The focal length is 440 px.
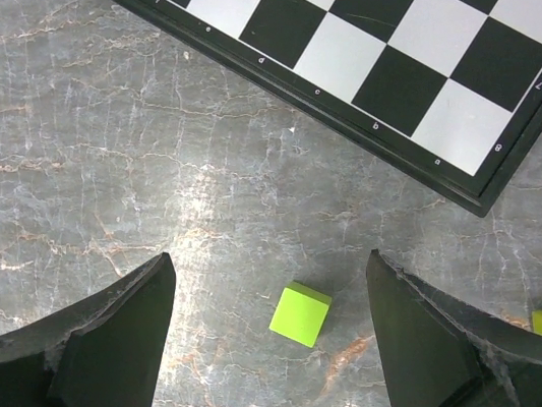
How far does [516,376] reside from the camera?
5.7 cm

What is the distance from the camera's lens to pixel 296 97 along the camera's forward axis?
0.770ft

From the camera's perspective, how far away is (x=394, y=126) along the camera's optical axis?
0.22 m

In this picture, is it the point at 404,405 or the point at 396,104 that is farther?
the point at 396,104

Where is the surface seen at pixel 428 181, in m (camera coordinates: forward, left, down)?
(0.221, -0.079, -0.011)

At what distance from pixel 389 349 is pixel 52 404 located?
85 millimetres

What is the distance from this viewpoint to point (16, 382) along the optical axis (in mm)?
58

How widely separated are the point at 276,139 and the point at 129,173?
0.09 m

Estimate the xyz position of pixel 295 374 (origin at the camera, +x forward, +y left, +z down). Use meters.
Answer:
(0.250, -0.014, 0.098)

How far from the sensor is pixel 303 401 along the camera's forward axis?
0.25 meters

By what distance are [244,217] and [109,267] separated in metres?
0.09

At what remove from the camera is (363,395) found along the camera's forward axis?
242 millimetres

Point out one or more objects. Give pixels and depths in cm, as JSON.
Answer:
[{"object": "chessboard", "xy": [415, 30], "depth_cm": 22.3}, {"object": "lime cube", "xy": [301, 314], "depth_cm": 22.6}, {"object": "worktop", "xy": [28, 121], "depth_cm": 28.7}]

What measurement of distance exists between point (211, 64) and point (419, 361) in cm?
21.7

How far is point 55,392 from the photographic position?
6.8 cm

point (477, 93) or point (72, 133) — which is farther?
point (72, 133)

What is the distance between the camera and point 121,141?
27.4cm

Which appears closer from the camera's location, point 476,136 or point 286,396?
point 476,136
